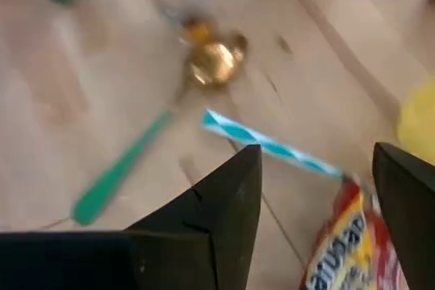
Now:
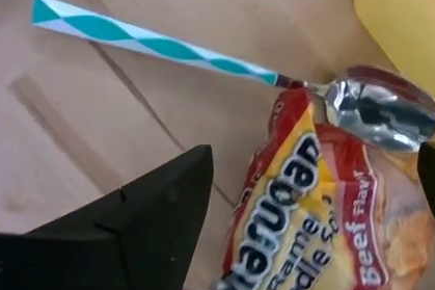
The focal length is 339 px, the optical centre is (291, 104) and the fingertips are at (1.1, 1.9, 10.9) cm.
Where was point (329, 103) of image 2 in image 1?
[374, 196]
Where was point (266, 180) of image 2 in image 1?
[330, 237]
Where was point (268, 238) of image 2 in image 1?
[329, 272]
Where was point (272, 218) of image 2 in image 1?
[332, 261]
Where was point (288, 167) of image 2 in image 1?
[344, 231]
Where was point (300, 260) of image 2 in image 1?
out of view
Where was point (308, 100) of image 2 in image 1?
[360, 191]
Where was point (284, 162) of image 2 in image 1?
[343, 228]
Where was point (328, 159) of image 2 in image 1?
[370, 232]
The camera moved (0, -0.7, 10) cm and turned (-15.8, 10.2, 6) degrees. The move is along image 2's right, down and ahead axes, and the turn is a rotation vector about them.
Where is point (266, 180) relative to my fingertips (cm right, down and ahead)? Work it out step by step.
Match in image 1: (330, 237)
Lens distortion: small
Without the rotation = (330, 237) rotated by (15.8, -10.2, -6) degrees = (277, 135)
Parallax in y = 135 - 180 = -45 px
Pixels from centre = 135 - 104 = 31 px
Depth = (focal length * move down - pixels from centre * move ahead) / parallax = (339 * (-0.7) - 31 * 10) / (-45) = (-237.3 - 310) / (-45) = -547.3 / (-45) = 12.2 cm
Right of the camera = (x - centre x) * depth / focal length = (266 - 291) * 12.2 / 339 = -0.9 cm
Down from the camera = (y - centre y) * depth / focal length = (180 - 104) * 12.2 / 339 = 2.7 cm
Offset = (right, down, depth) - fingertips = (-0.9, 2.7, 12.2) - (1.1, 1.9, 10.9) = (-2.0, 0.8, 1.3) cm
Between the fingers? maybe
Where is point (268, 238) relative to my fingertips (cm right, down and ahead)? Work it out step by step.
Match in image 1: (329, 272)
Lens distortion: small
Without the rotation = (329, 272) rotated by (15.8, -10.2, -6) degrees = (279, 165)
Parallax in y = 165 - 238 = -73 px
Pixels from centre = 165 - 104 = 61 px
Depth = (focal length * move down - pixels from centre * move ahead) / parallax = (339 * (-0.7) - 61 * 10) / (-73) = (-237.3 - 610) / (-73) = -847.3 / (-73) = 11.6 cm
Right of the camera = (x - centre x) * depth / focal length = (268 - 291) * 11.6 / 339 = -0.8 cm
Down from the camera = (y - centre y) * depth / focal length = (238 - 104) * 11.6 / 339 = 4.6 cm
Offset = (right, down, depth) - fingertips = (-0.8, 4.6, 11.6) - (1.1, 1.9, 10.9) = (-1.9, 2.7, 0.7) cm
Between the fingers? no
